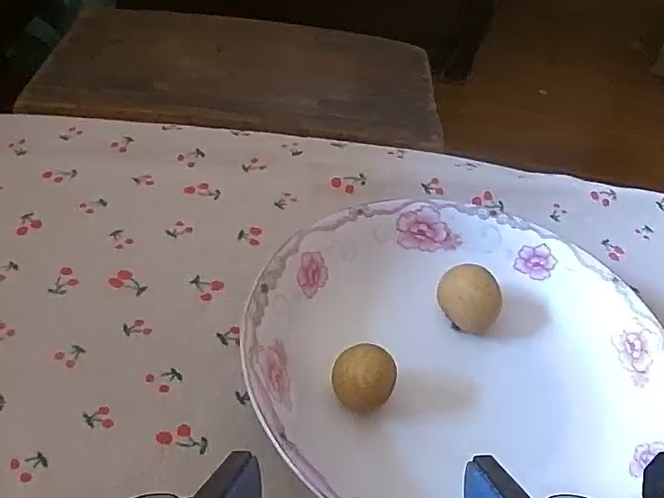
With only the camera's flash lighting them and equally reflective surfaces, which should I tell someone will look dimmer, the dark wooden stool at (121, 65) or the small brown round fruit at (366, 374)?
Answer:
the dark wooden stool
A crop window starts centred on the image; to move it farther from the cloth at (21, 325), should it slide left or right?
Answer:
right
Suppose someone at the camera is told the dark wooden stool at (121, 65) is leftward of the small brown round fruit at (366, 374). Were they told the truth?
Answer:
yes
